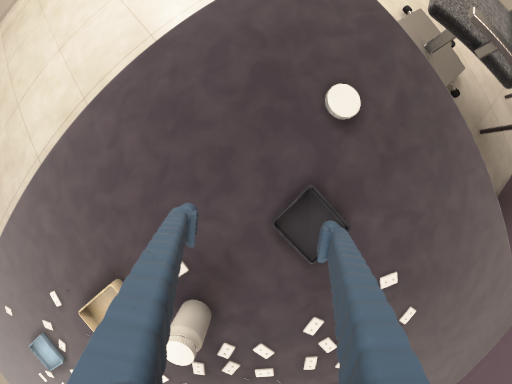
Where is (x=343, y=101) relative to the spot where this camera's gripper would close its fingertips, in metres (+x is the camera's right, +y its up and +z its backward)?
(0.123, 0.179, -0.025)

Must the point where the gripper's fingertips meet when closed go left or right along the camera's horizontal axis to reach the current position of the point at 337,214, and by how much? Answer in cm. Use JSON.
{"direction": "right", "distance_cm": 11.3}

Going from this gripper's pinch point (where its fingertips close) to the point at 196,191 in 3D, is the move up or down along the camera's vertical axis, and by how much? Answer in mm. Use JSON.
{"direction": "up", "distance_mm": 50}

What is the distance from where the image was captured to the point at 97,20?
102.5 cm

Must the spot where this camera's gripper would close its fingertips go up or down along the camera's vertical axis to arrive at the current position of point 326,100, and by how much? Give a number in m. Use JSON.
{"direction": "up", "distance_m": 0.181}

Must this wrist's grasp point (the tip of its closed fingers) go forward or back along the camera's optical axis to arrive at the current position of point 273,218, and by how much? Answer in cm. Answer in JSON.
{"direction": "forward", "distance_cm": 5.3}

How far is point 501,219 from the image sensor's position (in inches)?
13.69

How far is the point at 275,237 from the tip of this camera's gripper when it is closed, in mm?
63

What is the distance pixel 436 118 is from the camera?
13.24 inches

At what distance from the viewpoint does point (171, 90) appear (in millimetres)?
339

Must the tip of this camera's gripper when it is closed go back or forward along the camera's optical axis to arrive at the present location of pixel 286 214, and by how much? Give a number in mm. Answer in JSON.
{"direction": "forward", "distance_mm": 49}

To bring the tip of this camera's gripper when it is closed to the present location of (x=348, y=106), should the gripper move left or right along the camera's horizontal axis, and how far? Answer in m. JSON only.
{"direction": "right", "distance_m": 0.130}

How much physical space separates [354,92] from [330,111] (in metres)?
0.05

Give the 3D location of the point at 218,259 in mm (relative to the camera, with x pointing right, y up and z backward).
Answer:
(-56, -101, -358)

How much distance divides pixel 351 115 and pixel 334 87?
0.156 ft

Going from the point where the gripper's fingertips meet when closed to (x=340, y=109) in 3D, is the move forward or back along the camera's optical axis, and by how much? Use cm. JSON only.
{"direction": "forward", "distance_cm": 2.6}

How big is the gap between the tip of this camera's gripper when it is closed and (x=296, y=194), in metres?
0.09

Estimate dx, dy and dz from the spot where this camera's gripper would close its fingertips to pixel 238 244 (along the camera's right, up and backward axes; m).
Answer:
(-0.029, -0.028, -0.056)

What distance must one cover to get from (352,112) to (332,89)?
0.04m

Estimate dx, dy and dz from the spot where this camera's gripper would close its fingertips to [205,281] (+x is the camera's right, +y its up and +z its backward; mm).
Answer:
(-81, -90, -62)
